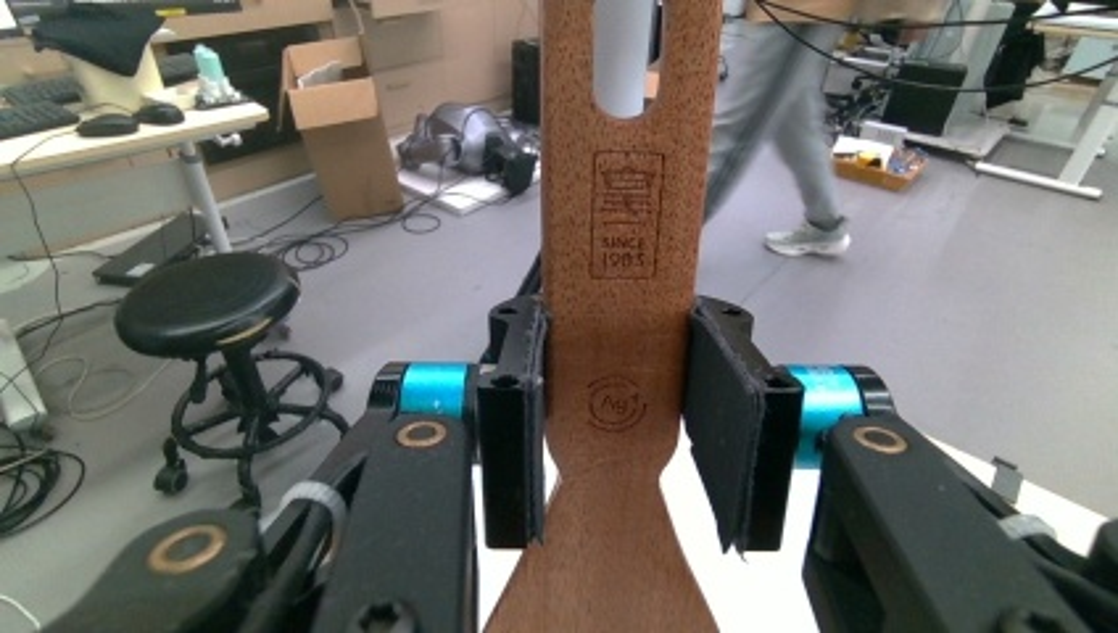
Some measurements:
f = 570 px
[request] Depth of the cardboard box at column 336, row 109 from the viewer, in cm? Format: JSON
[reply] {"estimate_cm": 188.1}
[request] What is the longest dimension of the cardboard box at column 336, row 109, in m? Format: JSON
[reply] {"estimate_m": 0.674}
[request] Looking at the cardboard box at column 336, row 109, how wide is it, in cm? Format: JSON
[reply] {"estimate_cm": 27.8}
